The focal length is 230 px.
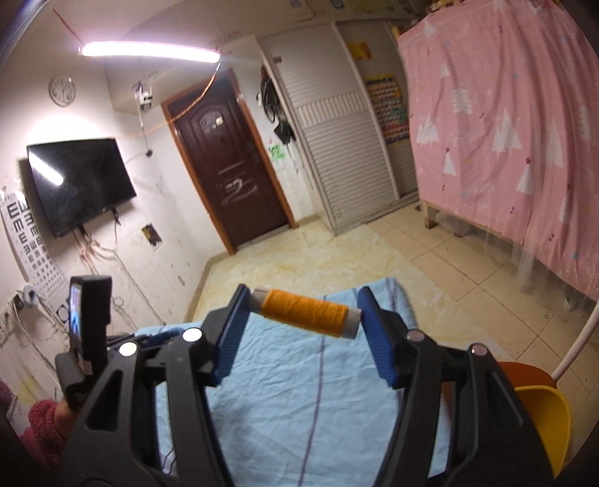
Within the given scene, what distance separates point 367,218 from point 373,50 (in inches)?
69.18

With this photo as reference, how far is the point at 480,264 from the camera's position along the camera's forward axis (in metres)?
1.119

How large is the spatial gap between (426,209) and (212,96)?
250.7 centimetres

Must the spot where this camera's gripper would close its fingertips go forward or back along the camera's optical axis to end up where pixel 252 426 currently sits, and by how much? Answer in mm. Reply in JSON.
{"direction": "forward", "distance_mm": 55}

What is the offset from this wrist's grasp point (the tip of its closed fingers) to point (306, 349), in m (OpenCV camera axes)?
(0.003, 0.106, 0.138)

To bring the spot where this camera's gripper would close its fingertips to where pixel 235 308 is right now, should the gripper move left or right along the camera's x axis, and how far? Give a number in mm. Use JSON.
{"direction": "left", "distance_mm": 32}

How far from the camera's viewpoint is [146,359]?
0.064 metres

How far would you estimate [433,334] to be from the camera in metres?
0.919

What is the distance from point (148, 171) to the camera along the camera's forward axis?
6.260 feet

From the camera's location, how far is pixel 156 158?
216.4 cm

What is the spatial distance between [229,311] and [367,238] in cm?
194.7

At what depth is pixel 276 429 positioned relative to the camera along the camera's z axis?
17.5 cm

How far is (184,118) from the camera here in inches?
85.42

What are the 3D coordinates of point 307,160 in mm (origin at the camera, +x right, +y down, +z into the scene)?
(40, -657, 1931)

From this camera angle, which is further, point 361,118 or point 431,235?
point 361,118

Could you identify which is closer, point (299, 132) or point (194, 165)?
point (299, 132)

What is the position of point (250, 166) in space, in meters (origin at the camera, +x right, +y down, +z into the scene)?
(-0.610, -0.803, 2.527)

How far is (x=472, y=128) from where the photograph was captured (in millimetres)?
924

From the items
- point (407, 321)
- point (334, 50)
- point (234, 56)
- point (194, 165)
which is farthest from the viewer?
point (194, 165)

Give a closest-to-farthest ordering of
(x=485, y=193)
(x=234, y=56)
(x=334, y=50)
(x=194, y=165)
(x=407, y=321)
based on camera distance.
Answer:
1. (x=407, y=321)
2. (x=485, y=193)
3. (x=334, y=50)
4. (x=234, y=56)
5. (x=194, y=165)

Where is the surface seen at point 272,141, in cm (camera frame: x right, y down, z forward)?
(-33.5, -103.9, 236.7)

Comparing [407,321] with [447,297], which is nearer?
[407,321]

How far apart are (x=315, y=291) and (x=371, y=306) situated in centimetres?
153.4

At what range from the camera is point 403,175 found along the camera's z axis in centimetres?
214.9

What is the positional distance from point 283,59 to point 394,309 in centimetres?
209.9

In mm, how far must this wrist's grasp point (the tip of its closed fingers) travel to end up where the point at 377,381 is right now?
149

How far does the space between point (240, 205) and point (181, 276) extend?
1.097m
